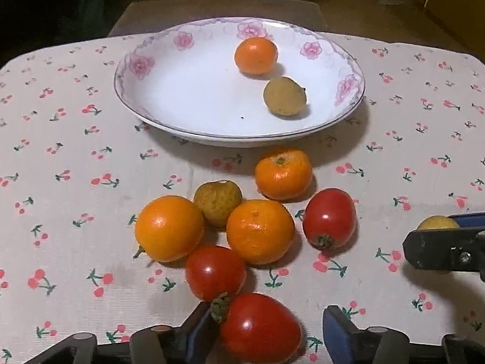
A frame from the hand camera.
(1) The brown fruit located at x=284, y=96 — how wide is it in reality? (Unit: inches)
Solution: I'd estimate 1in.
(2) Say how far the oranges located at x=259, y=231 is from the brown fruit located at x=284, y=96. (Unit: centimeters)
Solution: 11cm
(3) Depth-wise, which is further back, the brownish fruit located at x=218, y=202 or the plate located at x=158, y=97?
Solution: The plate is the more distant one.
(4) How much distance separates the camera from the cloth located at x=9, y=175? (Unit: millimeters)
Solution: That's 204mm.
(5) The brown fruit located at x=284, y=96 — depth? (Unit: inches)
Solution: Estimated at 9in.
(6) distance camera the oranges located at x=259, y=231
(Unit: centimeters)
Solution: 17cm, roughly.
